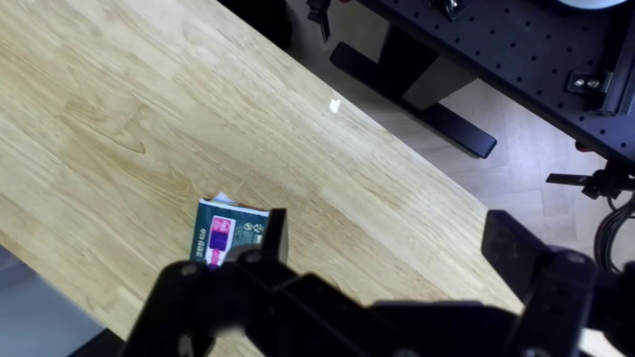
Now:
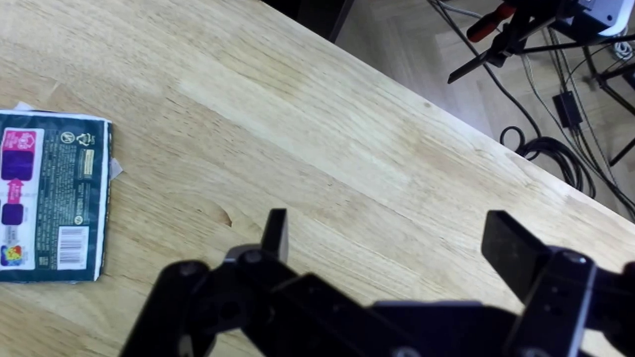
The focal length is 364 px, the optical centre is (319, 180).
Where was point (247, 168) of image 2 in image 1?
[359, 257]
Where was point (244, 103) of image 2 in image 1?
[364, 210]
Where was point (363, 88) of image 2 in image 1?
[459, 209]
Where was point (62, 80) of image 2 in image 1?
[246, 179]
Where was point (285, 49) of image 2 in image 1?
[402, 172]
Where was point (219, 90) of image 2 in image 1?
[348, 198]
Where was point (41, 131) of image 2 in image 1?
[234, 220]
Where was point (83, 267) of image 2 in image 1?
hidden
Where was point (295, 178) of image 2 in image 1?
[392, 270]
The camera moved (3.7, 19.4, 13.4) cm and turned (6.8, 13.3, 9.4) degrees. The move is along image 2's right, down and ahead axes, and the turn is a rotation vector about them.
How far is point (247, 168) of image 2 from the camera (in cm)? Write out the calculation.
In image 1: (359, 257)
Lens distortion: small
Corrected for the turn = (359, 257) rotated by (-6.8, -13.3, -9.4) degrees = (290, 302)
Shift in y = 302 - 168 = 134 px
Pixels from centre = 302 - 180 = 122 px
Depth = (focal length * move down - pixels from centre * move ahead) / shift = (364 * 19.4 - 122 * 13.4) / 134 = (7061.6 - 1634.8) / 134 = 5426.8 / 134 = 40.5 cm
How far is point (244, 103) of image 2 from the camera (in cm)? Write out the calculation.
In image 1: (364, 210)
Lens distortion: small
Corrected for the turn = (364, 210) rotated by (-6.8, -13.3, -9.4) degrees = (287, 253)
Shift in y = 253 - 103 = 150 px
Pixels from centre = 253 - 180 = 73 px
Depth = (focal length * move down - pixels from centre * move ahead) / shift = (364 * 19.4 - 73 * 13.4) / 150 = (7061.6 - 978.2) / 150 = 6083.4 / 150 = 40.6 cm
